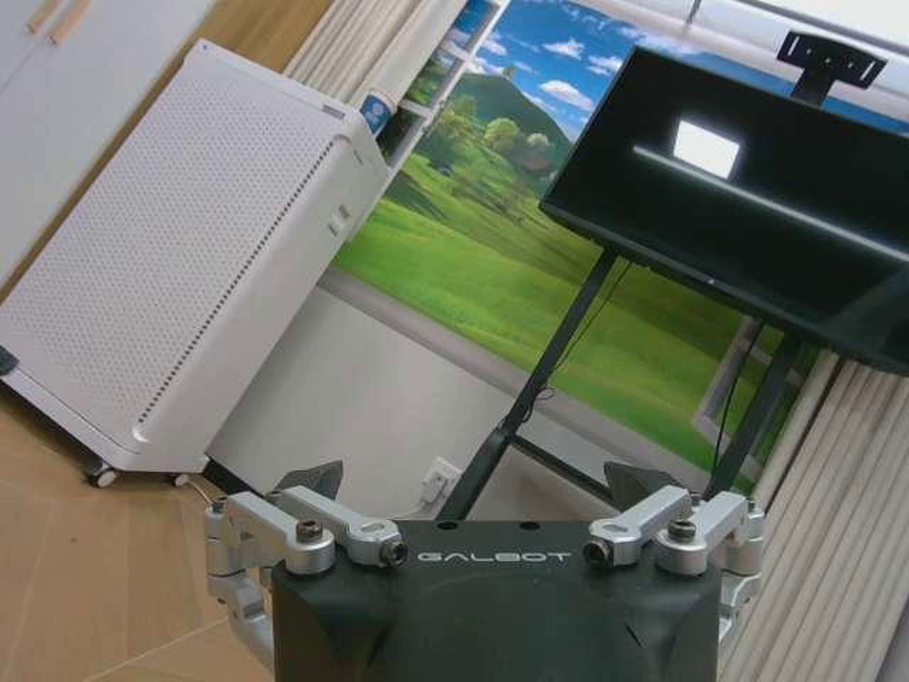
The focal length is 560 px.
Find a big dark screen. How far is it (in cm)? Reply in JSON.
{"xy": [739, 199], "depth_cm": 140.3}
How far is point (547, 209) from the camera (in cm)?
148.9
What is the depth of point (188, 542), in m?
1.235
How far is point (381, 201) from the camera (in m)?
1.828
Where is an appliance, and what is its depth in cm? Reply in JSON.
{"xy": [172, 272], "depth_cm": 131.7}
